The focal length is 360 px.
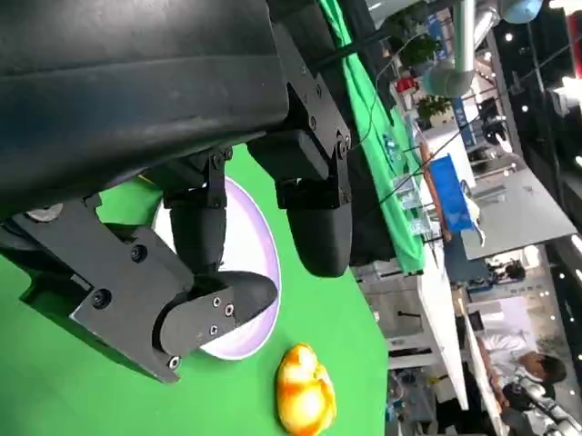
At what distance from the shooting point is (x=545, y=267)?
136.92 inches

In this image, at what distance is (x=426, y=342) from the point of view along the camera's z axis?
4.293 feet

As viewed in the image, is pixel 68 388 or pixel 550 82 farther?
pixel 550 82

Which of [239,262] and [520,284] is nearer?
[239,262]

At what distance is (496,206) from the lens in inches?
59.18

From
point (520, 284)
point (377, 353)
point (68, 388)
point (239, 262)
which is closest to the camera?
point (68, 388)

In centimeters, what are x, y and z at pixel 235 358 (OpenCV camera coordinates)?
(-5.8, 13.3, 34.1)

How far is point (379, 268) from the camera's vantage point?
104.8cm

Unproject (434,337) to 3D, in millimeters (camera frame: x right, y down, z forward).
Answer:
(500, 429, 1288)

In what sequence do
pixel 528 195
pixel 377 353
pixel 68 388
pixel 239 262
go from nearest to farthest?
pixel 68 388
pixel 239 262
pixel 377 353
pixel 528 195

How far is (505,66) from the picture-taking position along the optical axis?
4.234 metres

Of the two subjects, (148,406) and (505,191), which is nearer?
(148,406)

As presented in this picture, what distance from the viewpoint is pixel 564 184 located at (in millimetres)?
4160

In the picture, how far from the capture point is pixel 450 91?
54.36 inches

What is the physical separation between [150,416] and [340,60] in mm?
791

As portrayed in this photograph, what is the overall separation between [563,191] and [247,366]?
195.59 inches

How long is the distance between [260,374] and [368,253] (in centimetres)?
69.6

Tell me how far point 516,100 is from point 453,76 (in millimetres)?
3607

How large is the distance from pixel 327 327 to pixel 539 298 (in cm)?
380.2

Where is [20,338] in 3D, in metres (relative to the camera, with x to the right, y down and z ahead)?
(-0.166, 0.072, 0.214)

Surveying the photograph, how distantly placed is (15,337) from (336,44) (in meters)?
0.811

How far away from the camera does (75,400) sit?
0.230m

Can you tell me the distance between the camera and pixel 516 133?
168.27 inches
